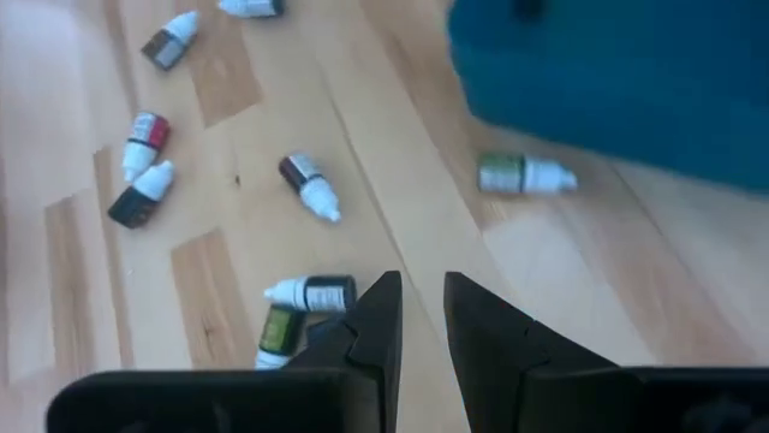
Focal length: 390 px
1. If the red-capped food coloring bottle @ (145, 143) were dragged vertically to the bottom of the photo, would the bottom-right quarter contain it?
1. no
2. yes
1. no
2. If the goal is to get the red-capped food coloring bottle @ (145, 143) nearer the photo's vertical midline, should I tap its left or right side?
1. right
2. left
2. left
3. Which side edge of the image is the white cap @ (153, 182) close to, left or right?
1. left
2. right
1. left
